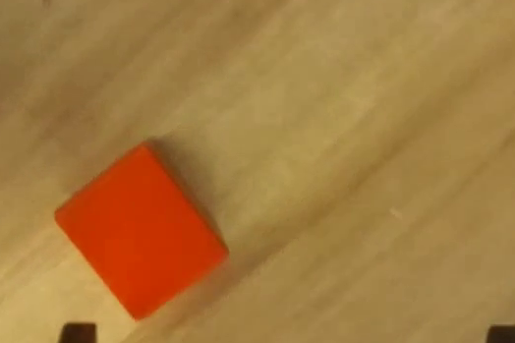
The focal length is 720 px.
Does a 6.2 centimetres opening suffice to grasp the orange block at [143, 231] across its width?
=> Yep.
